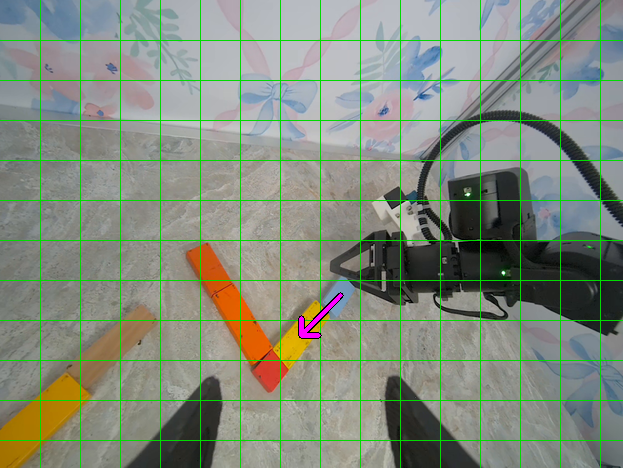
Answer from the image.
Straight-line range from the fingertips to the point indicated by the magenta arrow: 25.0 cm.
